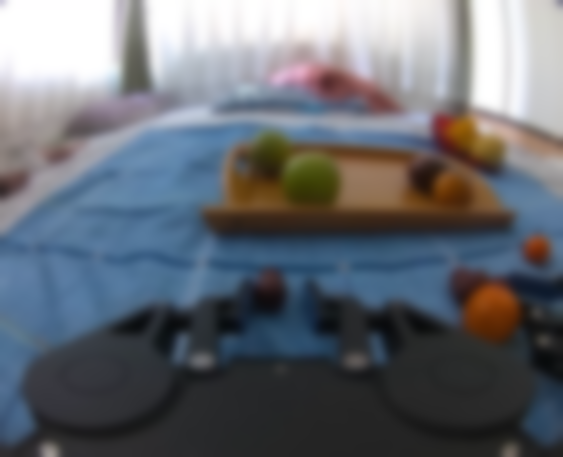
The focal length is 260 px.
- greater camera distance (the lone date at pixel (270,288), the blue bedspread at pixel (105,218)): The blue bedspread.
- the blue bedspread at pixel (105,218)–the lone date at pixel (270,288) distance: 23 cm.
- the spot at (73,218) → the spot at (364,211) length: 33 cm.
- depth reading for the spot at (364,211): 23 cm.
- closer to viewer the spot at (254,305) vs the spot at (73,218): The spot at (254,305).
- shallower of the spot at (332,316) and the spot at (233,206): The spot at (332,316).
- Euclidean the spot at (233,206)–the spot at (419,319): 18 cm.
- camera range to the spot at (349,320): 8 cm.
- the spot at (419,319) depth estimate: 8 cm.
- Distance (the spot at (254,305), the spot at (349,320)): 9 cm.
